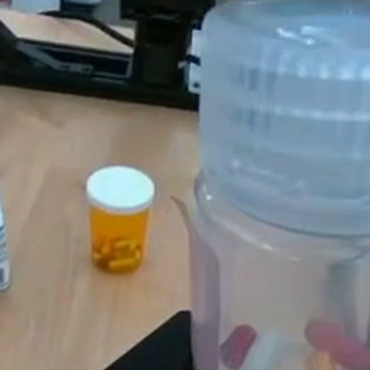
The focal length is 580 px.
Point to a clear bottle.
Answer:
[322,266]

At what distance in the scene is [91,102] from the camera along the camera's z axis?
0.607m

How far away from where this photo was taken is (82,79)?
602 millimetres

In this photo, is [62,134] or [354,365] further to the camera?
[62,134]

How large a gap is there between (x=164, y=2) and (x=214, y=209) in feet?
1.657

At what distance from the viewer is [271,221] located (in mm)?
65

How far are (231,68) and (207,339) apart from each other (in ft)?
0.125

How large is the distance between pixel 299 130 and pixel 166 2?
1.680ft

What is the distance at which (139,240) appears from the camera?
404mm

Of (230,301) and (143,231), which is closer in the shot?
(230,301)

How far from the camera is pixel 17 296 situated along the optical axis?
392mm

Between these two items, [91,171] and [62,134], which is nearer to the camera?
[91,171]

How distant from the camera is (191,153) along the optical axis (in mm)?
551

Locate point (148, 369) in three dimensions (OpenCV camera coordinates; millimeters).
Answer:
(-5, 25, 77)

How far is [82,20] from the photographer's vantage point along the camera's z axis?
2.419ft

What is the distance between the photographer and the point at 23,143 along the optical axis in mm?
535

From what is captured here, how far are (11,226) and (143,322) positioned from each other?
134 mm

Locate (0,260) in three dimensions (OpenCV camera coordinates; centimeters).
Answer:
(-11.7, 4.9, 37.7)
